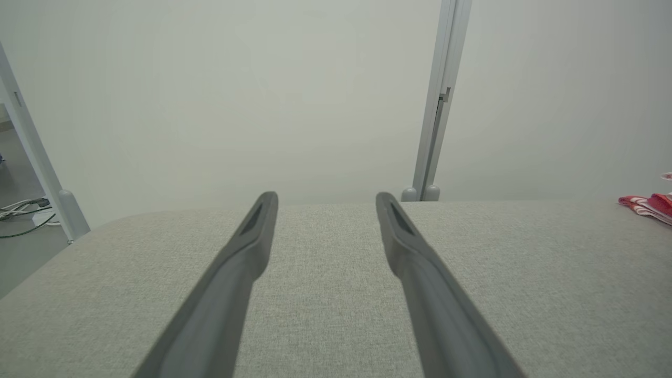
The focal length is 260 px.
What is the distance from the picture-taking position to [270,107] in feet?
1.999

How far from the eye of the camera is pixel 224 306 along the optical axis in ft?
0.199

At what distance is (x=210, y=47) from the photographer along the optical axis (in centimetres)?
54.8

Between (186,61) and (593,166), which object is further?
(593,166)

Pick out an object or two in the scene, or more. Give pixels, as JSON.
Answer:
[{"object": "red strip", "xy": [649, 205]}]

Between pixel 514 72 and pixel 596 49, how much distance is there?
0.200 metres

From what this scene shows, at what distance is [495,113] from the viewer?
25.34 inches

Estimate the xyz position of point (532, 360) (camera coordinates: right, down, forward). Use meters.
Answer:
(0.146, 0.134, 0.185)

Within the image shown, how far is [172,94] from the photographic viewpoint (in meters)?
0.590

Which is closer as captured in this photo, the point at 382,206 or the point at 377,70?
the point at 382,206

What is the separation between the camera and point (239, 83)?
58.3cm

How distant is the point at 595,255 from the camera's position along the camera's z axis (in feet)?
0.941

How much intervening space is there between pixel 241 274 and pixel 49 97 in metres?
0.866

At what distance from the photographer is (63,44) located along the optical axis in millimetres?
532

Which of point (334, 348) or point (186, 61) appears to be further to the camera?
point (186, 61)

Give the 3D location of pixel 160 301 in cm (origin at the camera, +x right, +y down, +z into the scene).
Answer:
(-16.7, 11.5, 24.1)

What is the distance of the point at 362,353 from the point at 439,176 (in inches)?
24.00

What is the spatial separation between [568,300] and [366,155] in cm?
49.4
